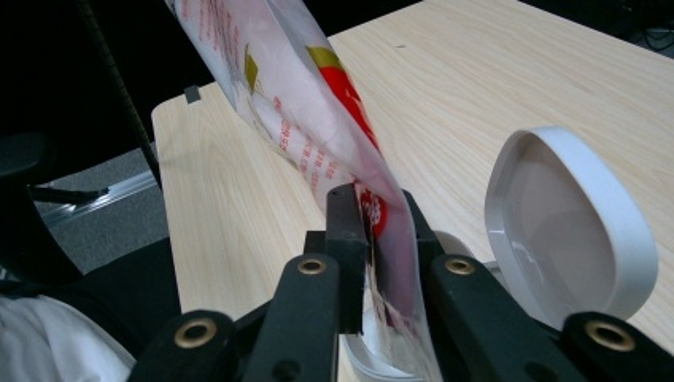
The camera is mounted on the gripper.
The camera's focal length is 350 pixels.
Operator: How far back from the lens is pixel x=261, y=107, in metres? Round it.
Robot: around 0.14 m
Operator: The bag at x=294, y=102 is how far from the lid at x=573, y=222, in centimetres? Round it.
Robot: around 10 cm
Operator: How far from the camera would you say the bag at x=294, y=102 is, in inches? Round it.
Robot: around 5 in
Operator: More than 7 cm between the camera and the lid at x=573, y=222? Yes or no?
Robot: yes
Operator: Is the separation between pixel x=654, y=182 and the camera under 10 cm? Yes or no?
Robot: no
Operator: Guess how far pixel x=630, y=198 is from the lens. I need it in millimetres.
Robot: around 98 mm
